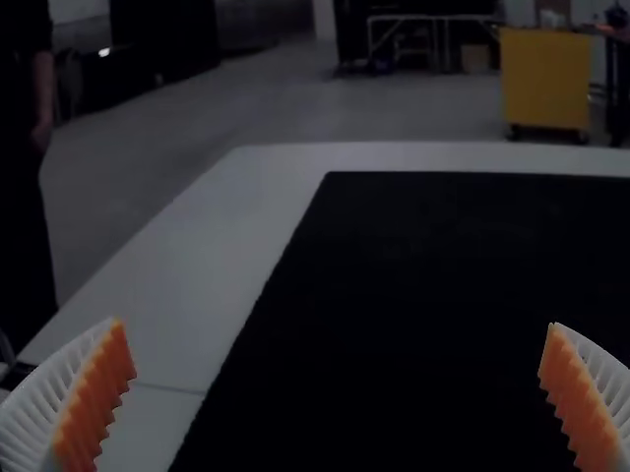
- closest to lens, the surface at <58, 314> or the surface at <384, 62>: the surface at <58, 314>
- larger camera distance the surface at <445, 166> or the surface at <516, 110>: the surface at <516, 110>
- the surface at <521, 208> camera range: 71 centimeters
